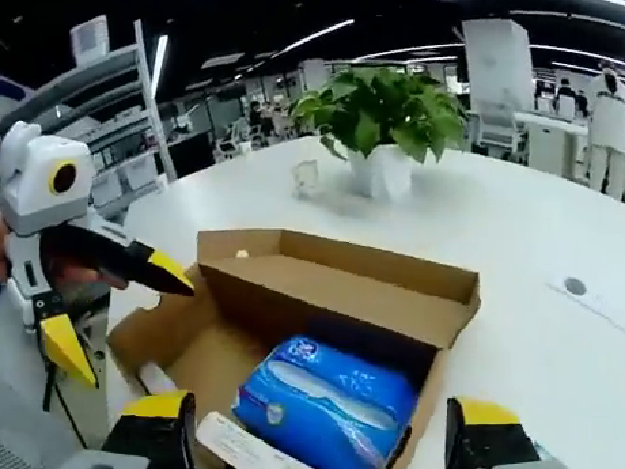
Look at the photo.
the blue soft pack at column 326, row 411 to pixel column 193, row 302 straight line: 9.0 inches
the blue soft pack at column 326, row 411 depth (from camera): 6.5 inches
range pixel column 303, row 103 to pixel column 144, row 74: 72.9 inches
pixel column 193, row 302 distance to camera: 12.9 inches
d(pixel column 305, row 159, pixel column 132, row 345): 39.7 inches
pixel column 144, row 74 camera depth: 64.0 inches
